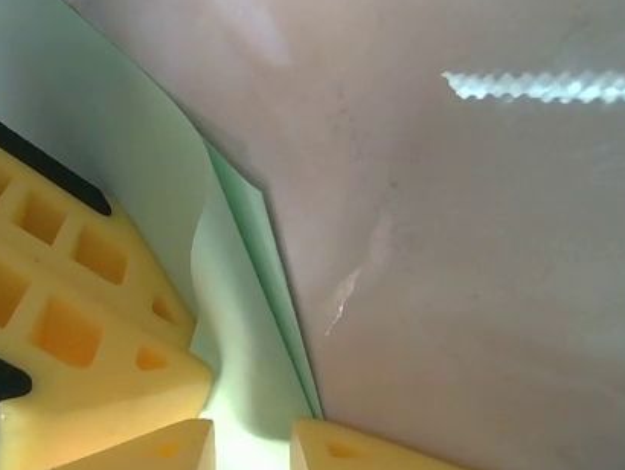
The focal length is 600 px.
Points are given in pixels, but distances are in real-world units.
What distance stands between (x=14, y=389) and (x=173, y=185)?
0.04 meters

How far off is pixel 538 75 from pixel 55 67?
96 mm

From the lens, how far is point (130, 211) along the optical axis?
0.365ft

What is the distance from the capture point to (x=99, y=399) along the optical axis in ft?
0.26

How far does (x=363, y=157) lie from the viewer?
2.95 inches

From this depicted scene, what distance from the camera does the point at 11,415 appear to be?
0.228ft

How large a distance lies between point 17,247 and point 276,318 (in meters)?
0.04

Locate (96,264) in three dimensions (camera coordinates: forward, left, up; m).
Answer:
(0.100, 0.037, -0.005)

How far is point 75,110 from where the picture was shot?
11.6cm

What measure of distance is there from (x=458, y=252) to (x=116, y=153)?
0.07 m

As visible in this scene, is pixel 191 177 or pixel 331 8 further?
pixel 191 177

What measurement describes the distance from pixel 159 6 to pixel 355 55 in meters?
0.04

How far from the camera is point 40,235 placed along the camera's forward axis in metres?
0.10

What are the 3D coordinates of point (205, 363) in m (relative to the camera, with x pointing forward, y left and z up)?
(0.103, 0.019, -0.022)

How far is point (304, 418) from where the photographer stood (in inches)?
3.55

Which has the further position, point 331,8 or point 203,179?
point 203,179

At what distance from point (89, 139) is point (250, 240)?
46 millimetres

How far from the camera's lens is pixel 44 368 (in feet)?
0.25

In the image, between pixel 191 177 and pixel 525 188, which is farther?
pixel 191 177

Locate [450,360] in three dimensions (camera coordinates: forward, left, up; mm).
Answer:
(74, -16, -15)

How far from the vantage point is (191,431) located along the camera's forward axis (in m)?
0.08
